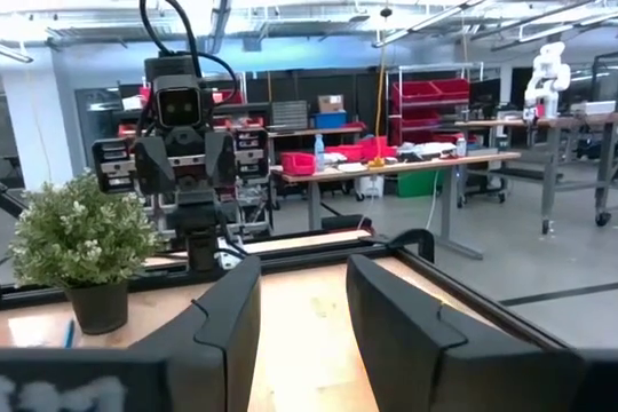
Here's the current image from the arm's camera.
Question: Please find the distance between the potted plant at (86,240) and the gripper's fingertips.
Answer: 419 millimetres

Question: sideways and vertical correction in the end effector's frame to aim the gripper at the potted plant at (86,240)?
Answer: left: 236 millimetres and down: 143 millimetres

